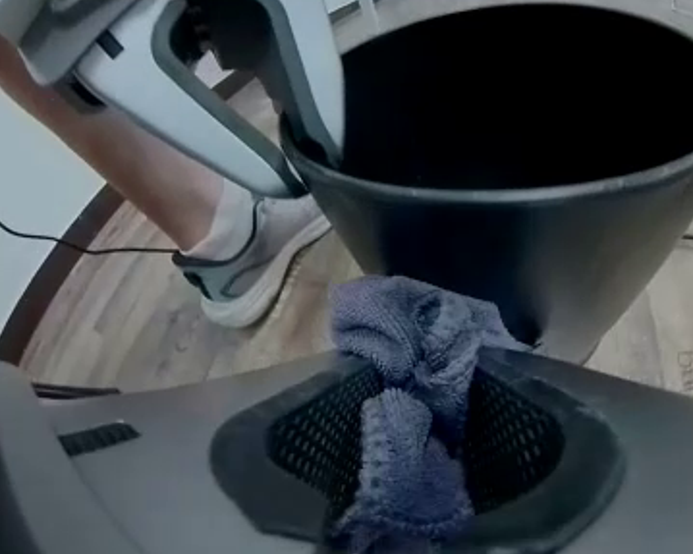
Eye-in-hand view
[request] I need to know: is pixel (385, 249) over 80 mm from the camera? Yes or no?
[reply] yes
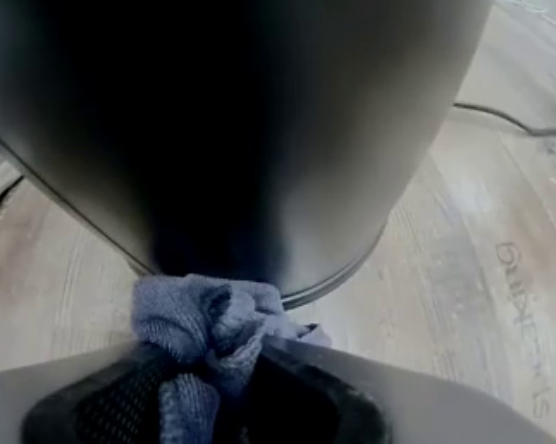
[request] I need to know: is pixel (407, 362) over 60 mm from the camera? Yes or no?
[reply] yes
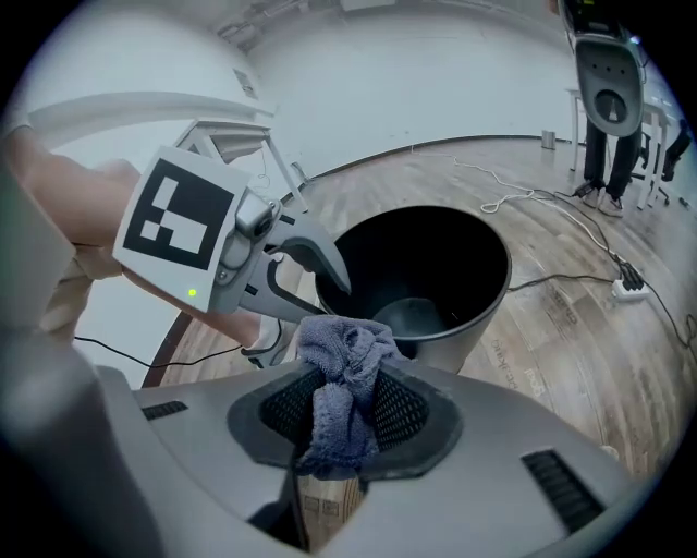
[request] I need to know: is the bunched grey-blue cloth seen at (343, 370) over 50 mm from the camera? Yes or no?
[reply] yes
